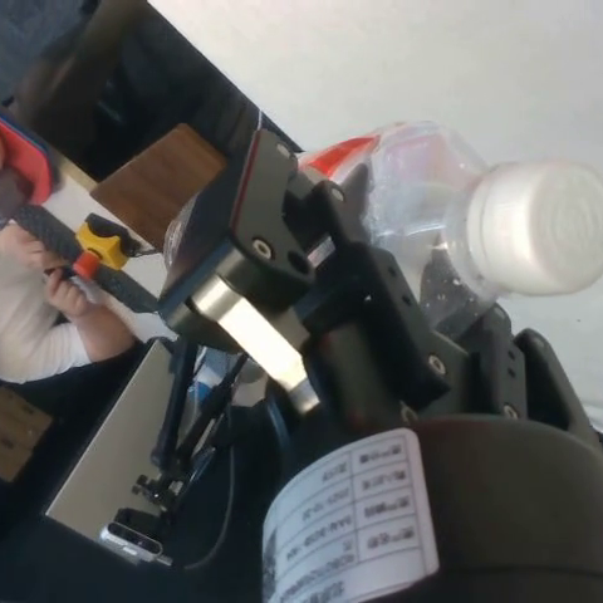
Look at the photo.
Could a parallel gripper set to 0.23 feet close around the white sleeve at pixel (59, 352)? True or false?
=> false
